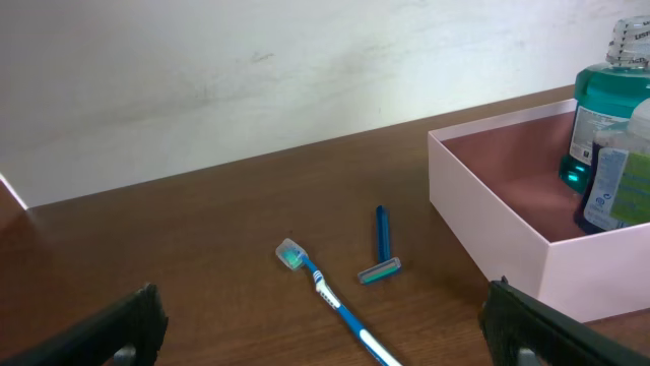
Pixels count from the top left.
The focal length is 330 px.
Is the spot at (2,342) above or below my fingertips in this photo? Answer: below
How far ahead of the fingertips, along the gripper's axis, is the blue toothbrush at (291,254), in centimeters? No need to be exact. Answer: 21
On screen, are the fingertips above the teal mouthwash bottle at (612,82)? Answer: no
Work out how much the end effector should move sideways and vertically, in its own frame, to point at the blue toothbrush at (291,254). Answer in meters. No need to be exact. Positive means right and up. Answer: -0.04, -0.15
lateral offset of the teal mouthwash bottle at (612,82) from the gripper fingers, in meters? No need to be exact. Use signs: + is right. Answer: 0.26
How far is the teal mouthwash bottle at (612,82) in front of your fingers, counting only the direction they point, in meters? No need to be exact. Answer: 0.23
